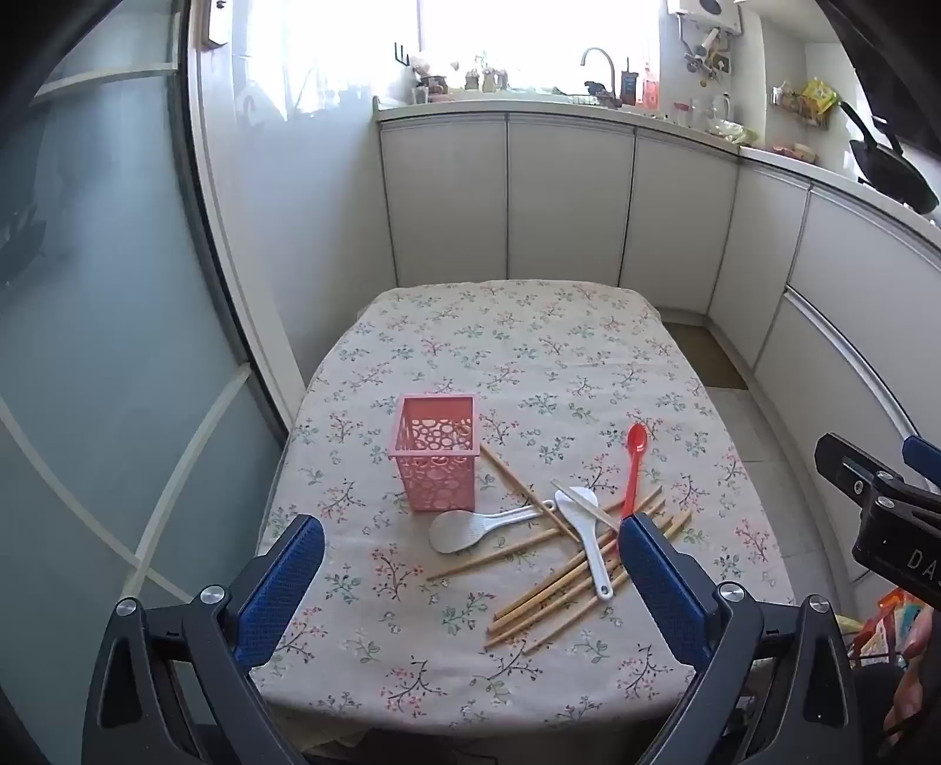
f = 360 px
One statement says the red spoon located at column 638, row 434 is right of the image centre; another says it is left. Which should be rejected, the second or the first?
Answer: the second
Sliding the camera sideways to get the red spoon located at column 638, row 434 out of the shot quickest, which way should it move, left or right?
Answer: left
